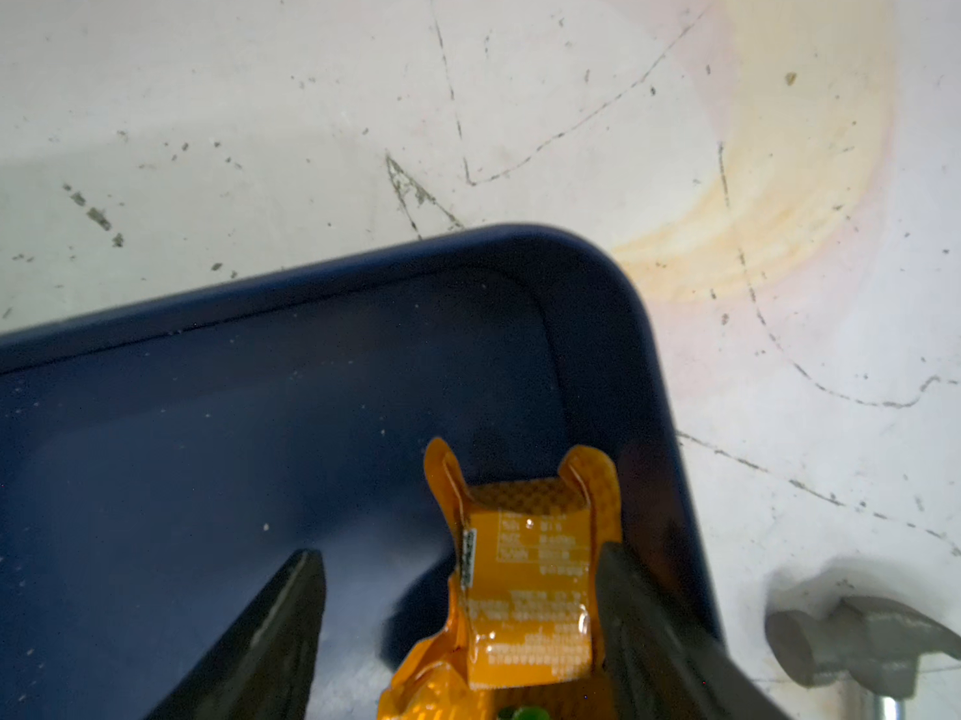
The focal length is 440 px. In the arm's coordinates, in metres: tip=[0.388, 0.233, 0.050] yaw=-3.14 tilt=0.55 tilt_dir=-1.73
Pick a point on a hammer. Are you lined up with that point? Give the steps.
Hammer: pixel (872, 640)
Where the gripper would land: (456, 557)
Gap right in the picture: about 0.123 m
Gap up in the picture: about -0.031 m
Picture right, in the arm's axes = (cos(yaw), sin(yaw)) = (cos(-3.14), sin(-3.14)) = (-1.000, -0.002)
Picture up, in the arm's axes = (-sin(yaw), cos(yaw)) = (0.002, -1.000)
Move = gap right * picture right + gap up * picture up = 0.123 * (-1.000, -0.002) + (-0.031) * (0.002, -1.000) = (-0.123, 0.031) m
Goal = tip + move = (0.388, 0.233) + (-0.123, 0.031) = (0.265, 0.264) m
Distance to move = sqrt((-0.123)^2 + 0.031^2) = 0.127 m
Lined up (within 0.02 m)? 0.127 >= 0.02, so no
